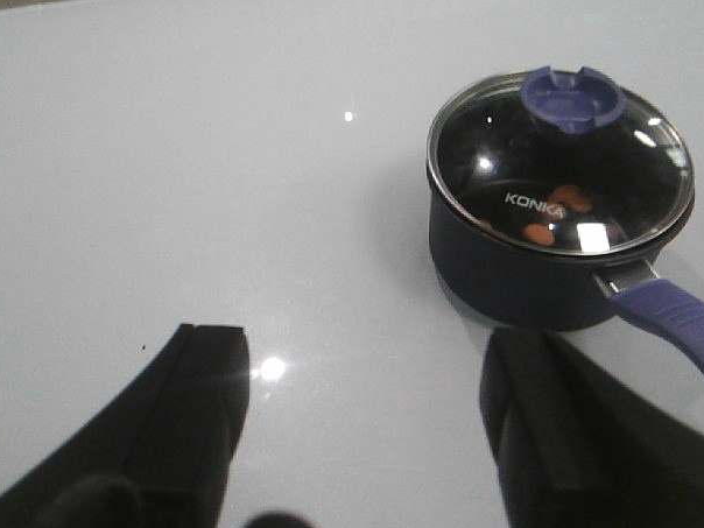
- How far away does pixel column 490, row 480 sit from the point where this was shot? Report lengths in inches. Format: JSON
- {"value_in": 13.7}
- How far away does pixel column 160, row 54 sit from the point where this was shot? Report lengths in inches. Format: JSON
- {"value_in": 26.3}
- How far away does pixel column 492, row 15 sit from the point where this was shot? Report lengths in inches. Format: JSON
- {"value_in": 27.0}
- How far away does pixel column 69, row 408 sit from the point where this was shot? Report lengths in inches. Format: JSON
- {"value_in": 15.5}
